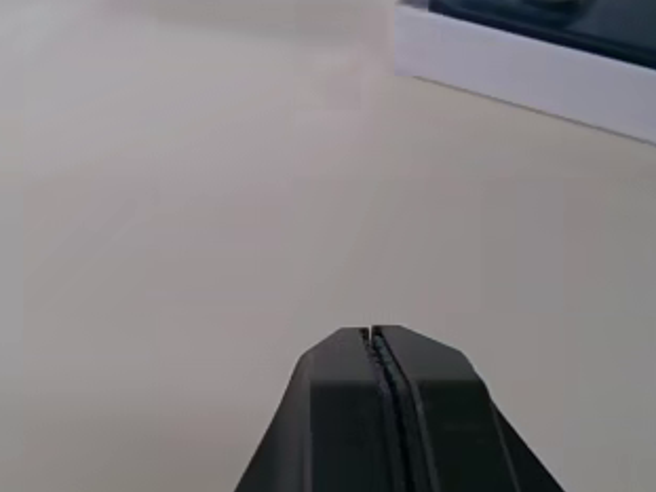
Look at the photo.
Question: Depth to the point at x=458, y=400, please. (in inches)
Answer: Roughly 2.9 in.

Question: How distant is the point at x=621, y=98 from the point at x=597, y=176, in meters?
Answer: Roughly 0.023 m.

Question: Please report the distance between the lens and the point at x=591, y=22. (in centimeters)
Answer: Roughly 22.7 cm.

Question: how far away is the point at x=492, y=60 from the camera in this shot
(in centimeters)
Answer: Roughly 23.4 cm.

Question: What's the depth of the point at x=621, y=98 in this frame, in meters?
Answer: Roughly 0.222 m.

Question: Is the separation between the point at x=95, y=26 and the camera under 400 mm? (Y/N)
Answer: Y.

